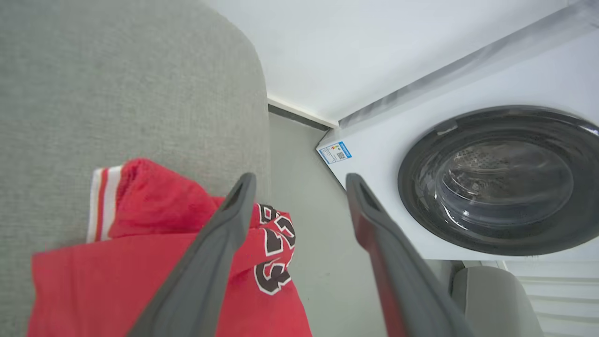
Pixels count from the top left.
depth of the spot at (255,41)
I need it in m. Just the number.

0.490

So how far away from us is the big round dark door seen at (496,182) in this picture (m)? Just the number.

0.564

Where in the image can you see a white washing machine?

(383,140)

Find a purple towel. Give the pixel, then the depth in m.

No purple towel visible

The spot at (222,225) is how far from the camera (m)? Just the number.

0.077

